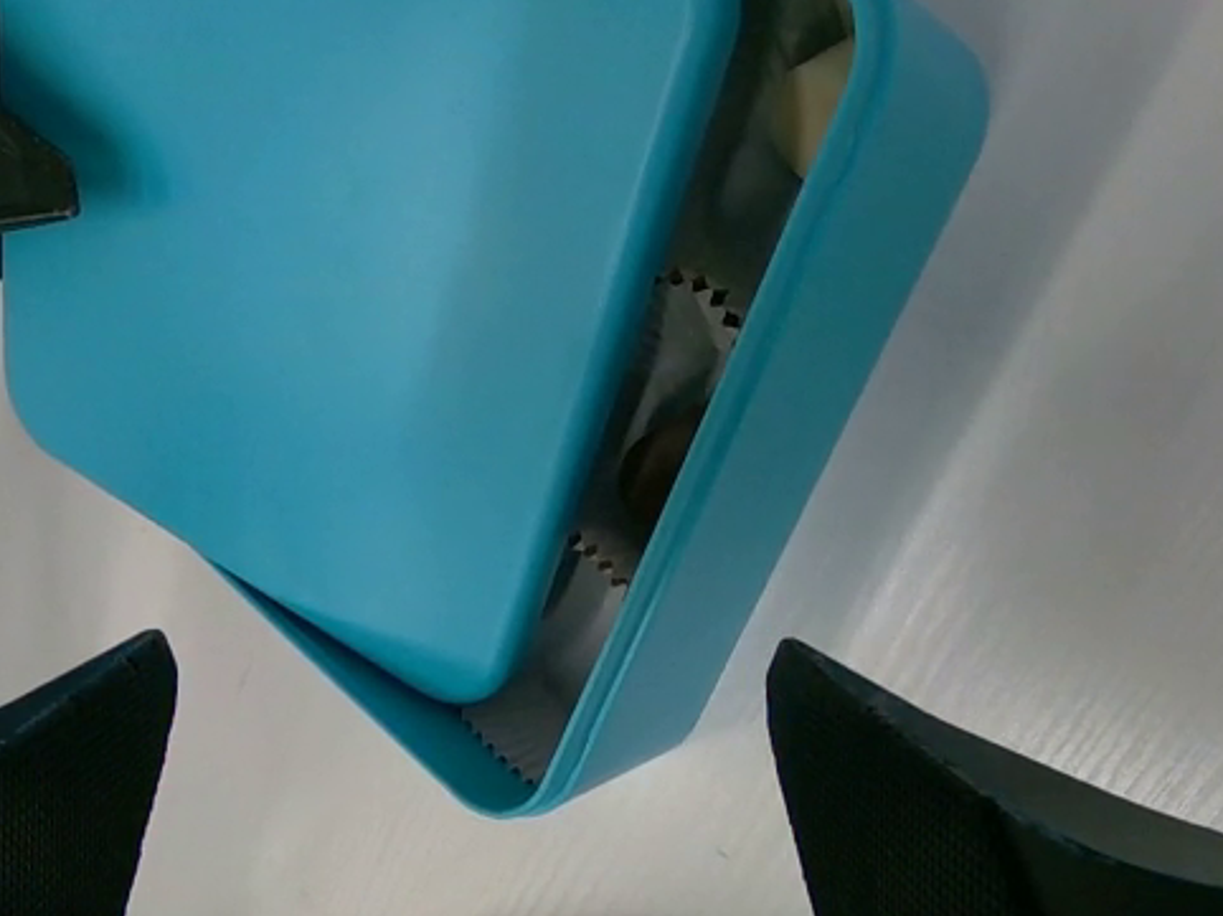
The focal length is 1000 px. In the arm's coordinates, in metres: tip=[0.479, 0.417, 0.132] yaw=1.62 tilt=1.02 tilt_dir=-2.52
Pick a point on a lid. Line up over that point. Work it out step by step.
Lid: at (384, 161)
Where the gripper would land: (640, 622)
Gap right in the picture ≈ -0.054 m
Gap up in the picture ≈ 0.091 m
Picture right, in the arm's axes = (cos(yaw), sin(yaw)) = (cos(1.62), sin(1.62)) = (-0.049, 0.999)
Picture up, in the arm's axes = (-sin(yaw), cos(yaw)) = (-0.999, -0.049)
Move = gap right × picture right + gap up × picture up = -0.054 × (-0.049, 0.999) + 0.091 × (-0.999, -0.049) = (-0.088, -0.058) m
Goal = tip + move = (0.479, 0.417) + (-0.088, -0.058) = (0.391, 0.359) m
Length of the move = √((-0.088)² + (-0.058)²) = 0.105 m
Lined up already (within 0.02 m)? 0.105 ≥ 0.02, so no
